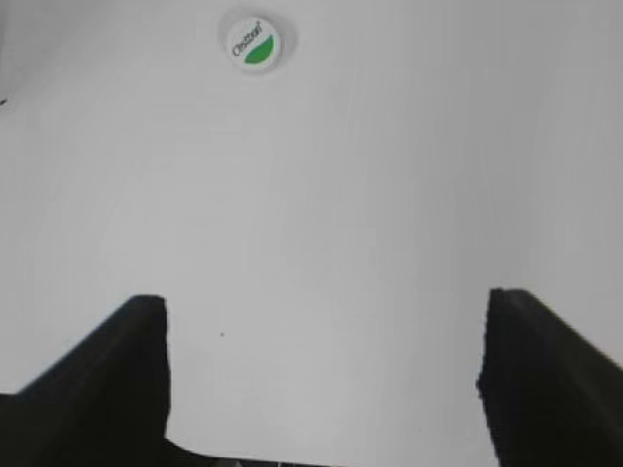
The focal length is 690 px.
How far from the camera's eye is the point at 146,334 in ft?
0.353

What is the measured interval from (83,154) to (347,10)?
0.551ft

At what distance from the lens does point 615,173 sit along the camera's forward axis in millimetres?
381

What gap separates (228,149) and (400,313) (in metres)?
0.134

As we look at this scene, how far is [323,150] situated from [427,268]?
0.289 ft

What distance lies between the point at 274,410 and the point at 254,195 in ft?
0.395

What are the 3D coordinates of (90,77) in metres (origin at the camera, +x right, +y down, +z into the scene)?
(-0.123, -0.087, 0.385)

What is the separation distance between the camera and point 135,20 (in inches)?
15.11

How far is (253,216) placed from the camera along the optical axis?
0.386 meters

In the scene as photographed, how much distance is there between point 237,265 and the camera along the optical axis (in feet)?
1.272

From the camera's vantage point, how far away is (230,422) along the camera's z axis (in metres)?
0.392

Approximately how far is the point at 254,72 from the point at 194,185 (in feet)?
0.236

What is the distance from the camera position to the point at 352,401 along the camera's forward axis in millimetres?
390

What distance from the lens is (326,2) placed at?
38.1cm

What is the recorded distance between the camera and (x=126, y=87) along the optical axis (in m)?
0.385

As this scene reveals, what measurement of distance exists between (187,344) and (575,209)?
9.05 inches

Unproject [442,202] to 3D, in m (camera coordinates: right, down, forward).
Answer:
(0.074, -0.017, 0.384)

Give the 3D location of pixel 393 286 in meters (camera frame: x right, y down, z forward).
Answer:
(0.046, 0.030, 0.386)
